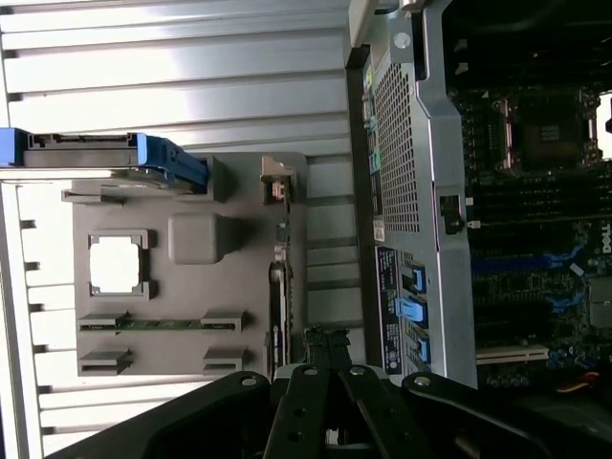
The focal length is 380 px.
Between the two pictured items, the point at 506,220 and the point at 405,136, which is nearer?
the point at 405,136

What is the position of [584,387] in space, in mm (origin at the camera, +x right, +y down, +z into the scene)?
(238, 131, 316)

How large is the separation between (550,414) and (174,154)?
358mm

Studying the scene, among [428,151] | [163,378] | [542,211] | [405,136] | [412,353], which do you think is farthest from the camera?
[163,378]

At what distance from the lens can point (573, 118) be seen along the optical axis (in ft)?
1.101

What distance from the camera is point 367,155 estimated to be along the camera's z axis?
1.109ft

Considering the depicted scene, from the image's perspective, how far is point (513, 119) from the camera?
334 mm

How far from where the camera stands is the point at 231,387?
97 millimetres

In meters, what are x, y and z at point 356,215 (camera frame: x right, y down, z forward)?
(0.047, -0.017, 0.343)

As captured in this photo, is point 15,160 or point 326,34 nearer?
point 15,160

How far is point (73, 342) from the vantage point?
0.360 m

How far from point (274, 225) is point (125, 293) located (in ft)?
0.487

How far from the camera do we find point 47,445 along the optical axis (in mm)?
365

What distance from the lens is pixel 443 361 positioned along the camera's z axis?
193mm

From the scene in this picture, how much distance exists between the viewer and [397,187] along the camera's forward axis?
25.6 cm

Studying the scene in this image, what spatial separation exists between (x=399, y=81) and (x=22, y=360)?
1.364 ft

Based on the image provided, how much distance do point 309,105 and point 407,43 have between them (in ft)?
0.530

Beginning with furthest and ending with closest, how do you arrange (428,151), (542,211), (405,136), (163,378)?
(163,378) → (542,211) → (405,136) → (428,151)

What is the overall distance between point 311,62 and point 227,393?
327mm

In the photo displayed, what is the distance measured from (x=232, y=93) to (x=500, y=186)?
26.0cm

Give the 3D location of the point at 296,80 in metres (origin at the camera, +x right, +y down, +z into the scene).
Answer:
(-0.008, -0.144, 0.352)

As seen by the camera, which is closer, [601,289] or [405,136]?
[405,136]

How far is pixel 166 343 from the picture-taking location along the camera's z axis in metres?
0.352
